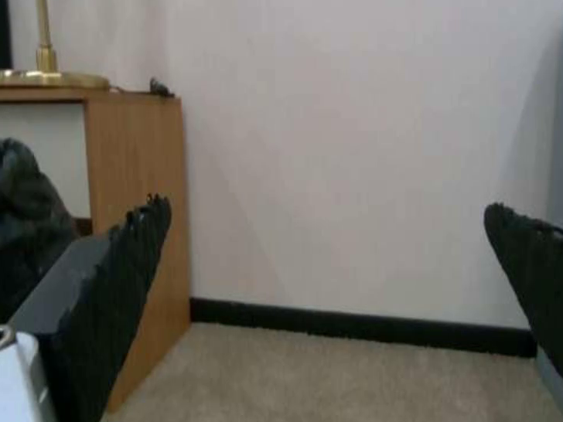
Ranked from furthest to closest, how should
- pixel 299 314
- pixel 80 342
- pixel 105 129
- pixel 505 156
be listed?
1. pixel 299 314
2. pixel 505 156
3. pixel 105 129
4. pixel 80 342

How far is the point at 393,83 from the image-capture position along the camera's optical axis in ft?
2.70

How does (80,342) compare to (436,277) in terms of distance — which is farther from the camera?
(436,277)

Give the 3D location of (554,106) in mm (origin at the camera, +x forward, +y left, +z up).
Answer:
(748, -559, 161)

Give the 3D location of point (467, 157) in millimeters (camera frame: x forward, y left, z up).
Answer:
(802, -404, 87)

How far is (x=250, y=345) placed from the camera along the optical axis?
2.914ft

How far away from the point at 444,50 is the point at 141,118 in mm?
641

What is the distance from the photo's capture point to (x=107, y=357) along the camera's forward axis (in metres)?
0.09

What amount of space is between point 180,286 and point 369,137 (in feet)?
1.71

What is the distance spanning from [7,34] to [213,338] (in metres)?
0.82

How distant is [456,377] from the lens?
76.2 cm

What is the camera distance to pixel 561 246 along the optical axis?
0.290 ft

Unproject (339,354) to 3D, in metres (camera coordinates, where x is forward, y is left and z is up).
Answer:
(0.843, -0.132, -0.243)

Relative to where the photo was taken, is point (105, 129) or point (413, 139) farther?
point (413, 139)

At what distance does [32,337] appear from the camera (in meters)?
0.07

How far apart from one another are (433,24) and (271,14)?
35.8 cm

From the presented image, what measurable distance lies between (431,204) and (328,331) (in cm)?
32.9

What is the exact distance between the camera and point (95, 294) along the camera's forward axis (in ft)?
0.28

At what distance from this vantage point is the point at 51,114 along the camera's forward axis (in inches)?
25.10

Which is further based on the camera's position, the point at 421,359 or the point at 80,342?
the point at 421,359

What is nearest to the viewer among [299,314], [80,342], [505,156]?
[80,342]

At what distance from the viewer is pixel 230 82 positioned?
35.88 inches

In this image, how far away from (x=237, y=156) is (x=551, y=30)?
700mm
